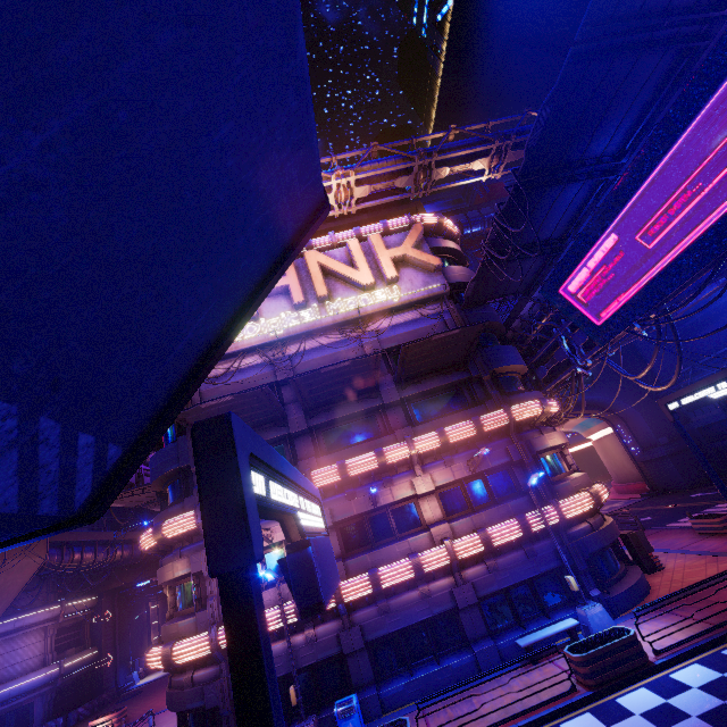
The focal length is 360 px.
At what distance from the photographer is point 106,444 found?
3.49 m

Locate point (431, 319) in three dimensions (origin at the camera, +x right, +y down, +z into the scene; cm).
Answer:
(393, -255, 2116)

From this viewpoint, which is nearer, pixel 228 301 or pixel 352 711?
pixel 228 301

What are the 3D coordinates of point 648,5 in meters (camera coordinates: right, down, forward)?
(7.33, -9.24, 9.37)

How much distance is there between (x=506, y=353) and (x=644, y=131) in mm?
11075

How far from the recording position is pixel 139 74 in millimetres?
2393

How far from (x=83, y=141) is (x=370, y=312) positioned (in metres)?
18.2

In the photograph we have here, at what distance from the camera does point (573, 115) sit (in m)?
11.6

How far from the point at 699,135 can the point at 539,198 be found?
188 inches

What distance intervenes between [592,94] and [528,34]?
2880 inches

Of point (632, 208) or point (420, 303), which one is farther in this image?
point (420, 303)

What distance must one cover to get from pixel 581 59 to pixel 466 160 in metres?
13.5

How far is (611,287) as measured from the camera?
16531 mm

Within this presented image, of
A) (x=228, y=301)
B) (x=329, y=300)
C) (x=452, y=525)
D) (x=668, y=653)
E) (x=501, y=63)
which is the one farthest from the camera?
(x=501, y=63)

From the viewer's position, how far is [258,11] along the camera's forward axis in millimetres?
3014

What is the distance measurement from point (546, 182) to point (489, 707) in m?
18.6

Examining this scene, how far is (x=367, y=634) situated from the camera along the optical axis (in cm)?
1488

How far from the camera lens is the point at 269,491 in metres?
3.26

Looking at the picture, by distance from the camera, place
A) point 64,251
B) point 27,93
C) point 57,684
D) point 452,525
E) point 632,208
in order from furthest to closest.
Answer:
point 57,684
point 452,525
point 632,208
point 64,251
point 27,93

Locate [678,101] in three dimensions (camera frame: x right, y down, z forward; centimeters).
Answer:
(977, -811, 1127)

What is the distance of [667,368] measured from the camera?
137 feet

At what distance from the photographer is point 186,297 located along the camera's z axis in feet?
12.0

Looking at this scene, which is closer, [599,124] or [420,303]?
[599,124]
